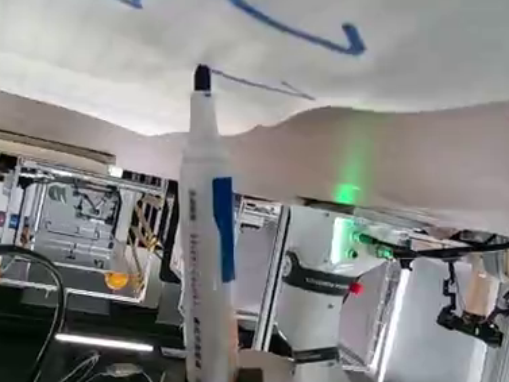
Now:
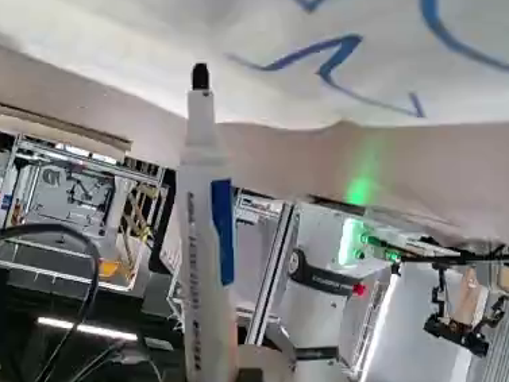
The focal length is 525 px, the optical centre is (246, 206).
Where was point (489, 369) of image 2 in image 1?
[505, 359]
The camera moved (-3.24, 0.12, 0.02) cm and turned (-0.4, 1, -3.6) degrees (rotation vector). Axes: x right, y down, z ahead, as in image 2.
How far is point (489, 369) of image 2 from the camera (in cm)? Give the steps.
In image 1: (505, 359)
Lens distortion: small
With the camera's turn undone = (505, 359) rotated by (0.4, -1, 3.6) degrees = (483, 369)
Shift in x = 483 - 489 = -6 px, too small to triangulate
Depth ≈ 291.8 cm
